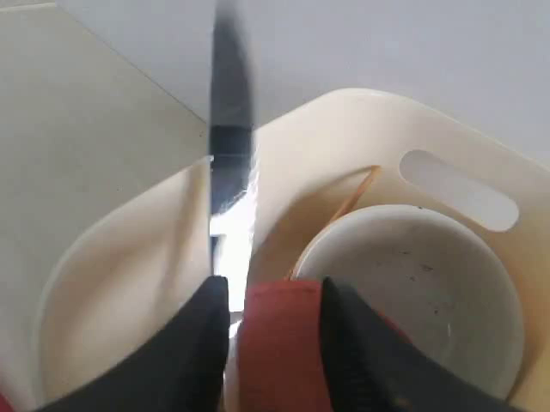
Relative to the end effector, the bowl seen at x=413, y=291 falls on the right.
The TCP must translate sideways to align with the chopsticks, by 5.5 centimetres right.
